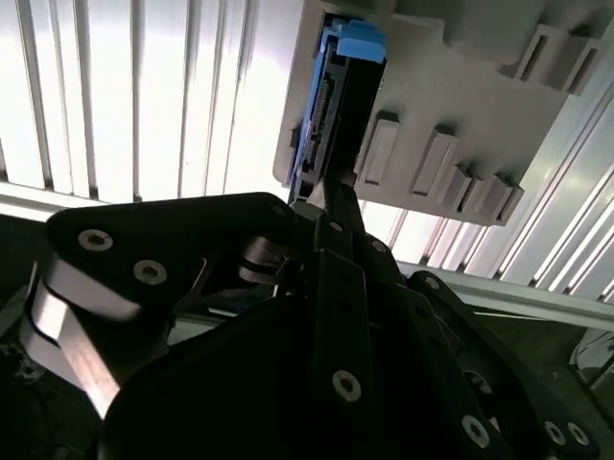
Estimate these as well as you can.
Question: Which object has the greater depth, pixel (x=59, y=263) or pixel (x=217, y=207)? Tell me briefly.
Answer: Pixel (x=217, y=207), it's more distant.

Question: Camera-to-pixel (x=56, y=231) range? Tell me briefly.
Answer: Maybe 73 millimeters.

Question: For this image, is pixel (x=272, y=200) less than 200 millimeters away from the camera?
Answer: yes

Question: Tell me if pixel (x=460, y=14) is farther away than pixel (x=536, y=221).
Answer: no

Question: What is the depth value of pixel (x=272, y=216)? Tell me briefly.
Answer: Somewhere near 111 millimeters.

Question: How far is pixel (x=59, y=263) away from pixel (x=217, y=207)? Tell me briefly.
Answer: approx 42 millimeters

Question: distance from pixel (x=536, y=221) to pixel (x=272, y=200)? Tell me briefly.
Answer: 319 millimeters or so.

